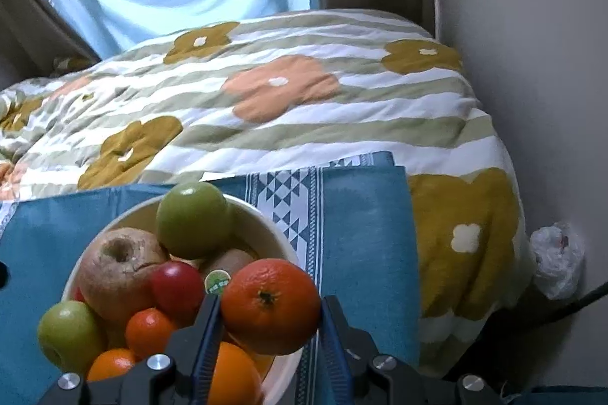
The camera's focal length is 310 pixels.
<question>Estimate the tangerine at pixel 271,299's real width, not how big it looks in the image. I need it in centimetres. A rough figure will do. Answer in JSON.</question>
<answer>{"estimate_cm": 4}</answer>
